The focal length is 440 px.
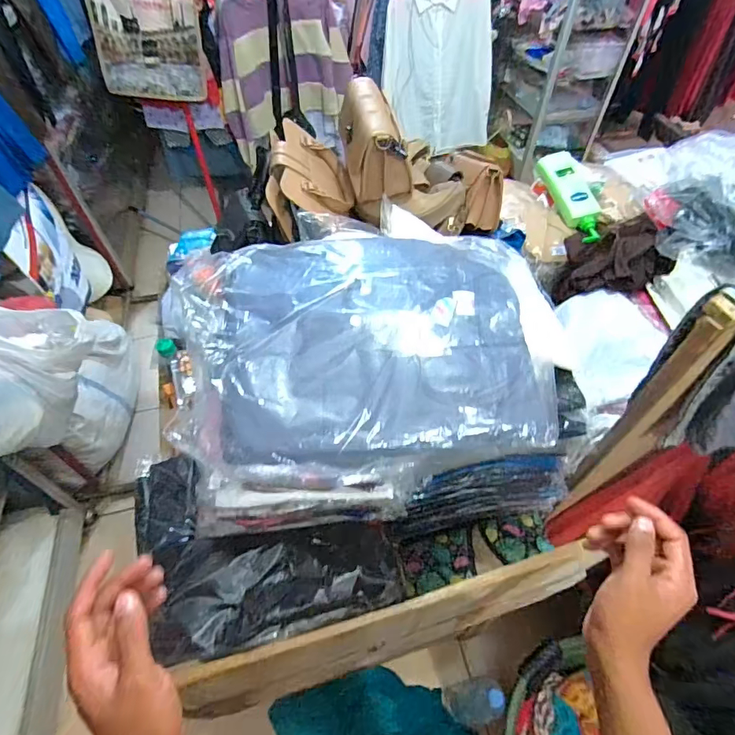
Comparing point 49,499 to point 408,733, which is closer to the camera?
point 408,733

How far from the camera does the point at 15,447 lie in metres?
1.02

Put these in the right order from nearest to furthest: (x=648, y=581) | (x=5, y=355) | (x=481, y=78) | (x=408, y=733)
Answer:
1. (x=648, y=581)
2. (x=5, y=355)
3. (x=408, y=733)
4. (x=481, y=78)

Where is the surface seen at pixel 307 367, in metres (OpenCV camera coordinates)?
(-0.065, 0.000, 0.477)

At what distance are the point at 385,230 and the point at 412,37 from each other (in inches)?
74.19

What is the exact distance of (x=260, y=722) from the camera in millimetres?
1146

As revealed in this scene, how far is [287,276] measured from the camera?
545 mm

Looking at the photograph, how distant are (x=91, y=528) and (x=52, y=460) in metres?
0.30

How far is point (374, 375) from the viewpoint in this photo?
473 millimetres

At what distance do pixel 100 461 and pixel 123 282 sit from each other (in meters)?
1.06

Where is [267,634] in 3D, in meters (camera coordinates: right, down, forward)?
(-0.126, 0.336, 0.558)

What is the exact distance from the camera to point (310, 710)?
1162 millimetres

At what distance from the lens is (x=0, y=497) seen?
3.752 feet

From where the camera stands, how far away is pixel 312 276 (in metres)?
0.54

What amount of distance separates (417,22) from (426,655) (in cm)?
247.6

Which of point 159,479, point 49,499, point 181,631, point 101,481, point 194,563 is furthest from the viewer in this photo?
point 101,481

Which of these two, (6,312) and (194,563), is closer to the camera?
(194,563)

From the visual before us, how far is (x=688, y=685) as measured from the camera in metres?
0.75

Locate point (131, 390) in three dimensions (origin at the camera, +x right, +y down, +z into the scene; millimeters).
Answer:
(-906, 89, 1704)

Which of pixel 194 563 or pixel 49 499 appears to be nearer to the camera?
pixel 194 563

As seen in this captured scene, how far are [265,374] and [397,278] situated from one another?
193mm

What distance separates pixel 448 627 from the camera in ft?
2.16

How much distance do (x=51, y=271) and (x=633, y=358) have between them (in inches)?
65.86
